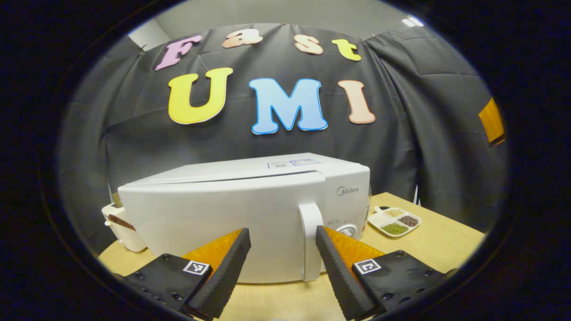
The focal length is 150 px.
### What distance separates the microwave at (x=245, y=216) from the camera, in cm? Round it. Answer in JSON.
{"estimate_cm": 17}

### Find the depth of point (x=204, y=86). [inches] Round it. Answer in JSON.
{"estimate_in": 23}

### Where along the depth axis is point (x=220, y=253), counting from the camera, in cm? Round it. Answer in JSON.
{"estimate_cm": 9}

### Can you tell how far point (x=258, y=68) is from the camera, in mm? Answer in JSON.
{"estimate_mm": 643}

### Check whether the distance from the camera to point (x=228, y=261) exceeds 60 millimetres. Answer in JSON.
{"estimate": true}

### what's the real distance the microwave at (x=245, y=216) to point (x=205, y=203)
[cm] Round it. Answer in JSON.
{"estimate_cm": 5}

